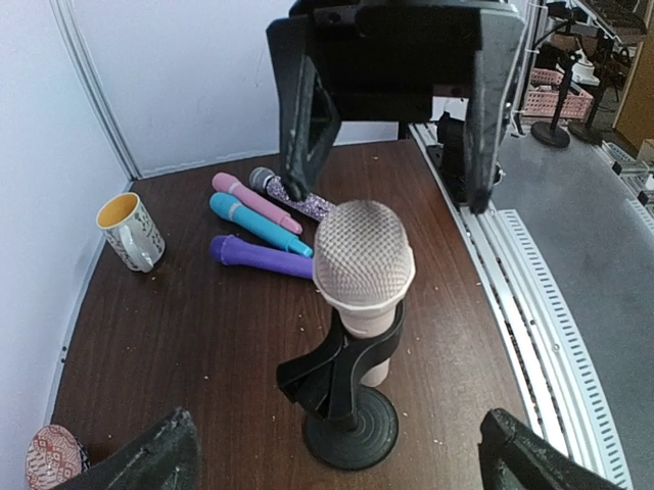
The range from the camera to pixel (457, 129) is 54.6 cm.
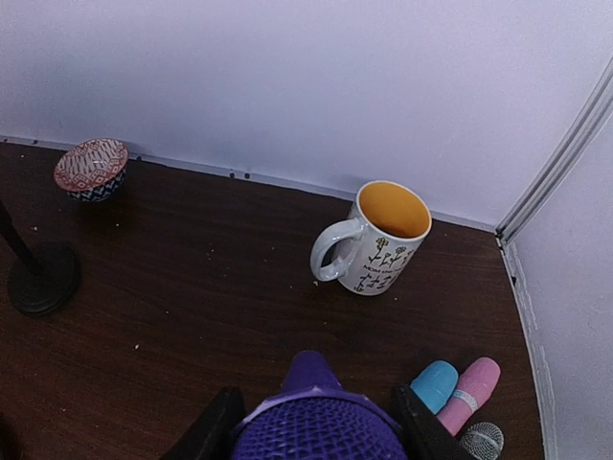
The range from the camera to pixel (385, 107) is 42.7 cm.
